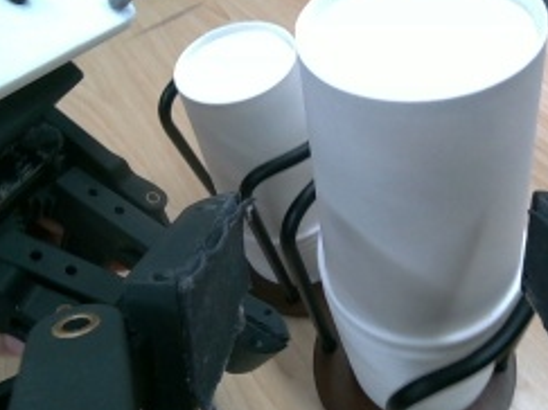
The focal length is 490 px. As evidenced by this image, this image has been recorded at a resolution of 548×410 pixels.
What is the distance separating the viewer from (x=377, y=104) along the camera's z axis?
95 millimetres

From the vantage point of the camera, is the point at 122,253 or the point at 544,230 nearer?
the point at 544,230

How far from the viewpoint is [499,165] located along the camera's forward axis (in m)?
0.096

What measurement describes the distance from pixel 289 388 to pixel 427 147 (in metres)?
0.210

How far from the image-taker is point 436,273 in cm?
12.7

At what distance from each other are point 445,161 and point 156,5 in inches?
20.70

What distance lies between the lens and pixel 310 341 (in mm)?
287

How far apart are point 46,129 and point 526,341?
24.7 cm

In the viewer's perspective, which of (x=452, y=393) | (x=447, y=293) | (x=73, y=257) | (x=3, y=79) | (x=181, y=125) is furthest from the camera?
(x=181, y=125)

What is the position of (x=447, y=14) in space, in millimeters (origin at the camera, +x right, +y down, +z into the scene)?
(41, -45, 109)

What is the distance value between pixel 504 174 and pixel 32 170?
13.4cm

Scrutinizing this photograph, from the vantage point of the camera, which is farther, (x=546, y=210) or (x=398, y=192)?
(x=398, y=192)

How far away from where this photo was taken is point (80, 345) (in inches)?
2.57

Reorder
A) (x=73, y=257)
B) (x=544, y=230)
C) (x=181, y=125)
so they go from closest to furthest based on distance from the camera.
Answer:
(x=544, y=230), (x=73, y=257), (x=181, y=125)

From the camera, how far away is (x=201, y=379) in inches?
2.98

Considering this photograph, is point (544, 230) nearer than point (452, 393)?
Yes

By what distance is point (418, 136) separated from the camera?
97 millimetres

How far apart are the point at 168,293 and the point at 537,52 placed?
0.084m

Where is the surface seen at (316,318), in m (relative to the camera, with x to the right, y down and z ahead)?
(0.022, 0.055, 0.239)

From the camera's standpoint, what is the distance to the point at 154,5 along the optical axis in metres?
0.557

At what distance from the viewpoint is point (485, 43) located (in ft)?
0.325

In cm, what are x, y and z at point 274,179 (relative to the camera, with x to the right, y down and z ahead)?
(0.1, -1.2, 22.6)

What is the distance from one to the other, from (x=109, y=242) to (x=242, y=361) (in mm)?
61
